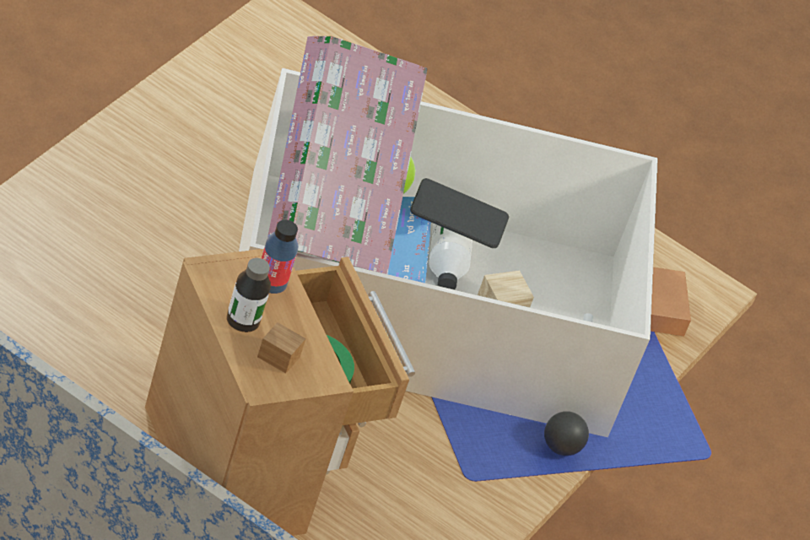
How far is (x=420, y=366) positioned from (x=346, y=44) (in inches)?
19.65

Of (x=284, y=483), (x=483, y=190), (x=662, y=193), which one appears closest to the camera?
(x=284, y=483)

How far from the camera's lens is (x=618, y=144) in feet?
19.895

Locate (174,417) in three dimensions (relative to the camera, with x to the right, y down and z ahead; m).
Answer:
(-0.327, 0.209, 4.300)

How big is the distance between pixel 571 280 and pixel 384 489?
22.74 inches

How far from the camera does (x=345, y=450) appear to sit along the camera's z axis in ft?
13.887

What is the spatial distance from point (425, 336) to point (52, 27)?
5.614 ft

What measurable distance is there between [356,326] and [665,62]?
7.135 feet

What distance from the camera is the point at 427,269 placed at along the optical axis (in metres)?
4.740

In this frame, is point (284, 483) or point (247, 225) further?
point (247, 225)

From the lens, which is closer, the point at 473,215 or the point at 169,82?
the point at 473,215

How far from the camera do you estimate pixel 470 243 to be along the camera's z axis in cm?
473.0

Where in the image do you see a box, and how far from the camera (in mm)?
(348, 152), 4397 mm

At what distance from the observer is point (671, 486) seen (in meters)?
5.441

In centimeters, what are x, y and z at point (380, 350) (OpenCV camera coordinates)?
(-3.5, 11.2, 421.0)

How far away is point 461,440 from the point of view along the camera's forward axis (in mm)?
4507

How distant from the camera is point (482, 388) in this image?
14.869ft

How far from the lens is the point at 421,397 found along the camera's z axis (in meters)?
4.551

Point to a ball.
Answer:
(566, 433)
